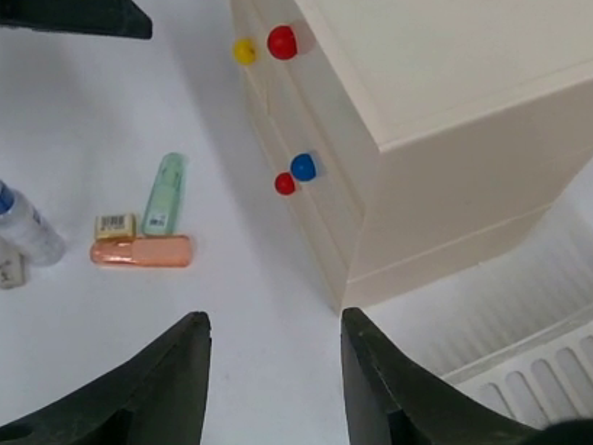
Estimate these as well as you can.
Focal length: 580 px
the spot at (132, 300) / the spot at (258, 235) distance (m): 0.119
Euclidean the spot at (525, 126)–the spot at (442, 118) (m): 0.055
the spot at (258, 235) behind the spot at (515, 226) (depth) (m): 0.068
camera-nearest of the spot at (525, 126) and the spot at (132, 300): spot at (525, 126)
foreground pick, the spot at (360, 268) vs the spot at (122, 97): spot at (360, 268)
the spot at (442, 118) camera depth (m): 0.260
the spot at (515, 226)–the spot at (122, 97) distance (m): 0.383
